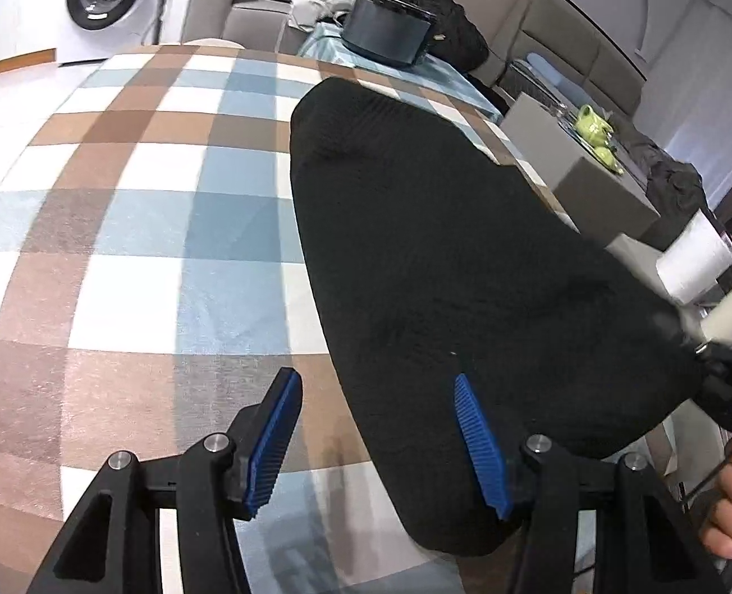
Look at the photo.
Prompt: How much extra distance from the camera does the spot at pixel x=507, y=9 have compared with the spot at pixel x=95, y=320?
Response: 1.766 metres

Prompt: distance camera the spot at pixel x=517, y=127
Response: 0.916 metres

Prompt: Please report the distance between the lens and the spot at pixel x=294, y=468.
Response: 0.170 metres

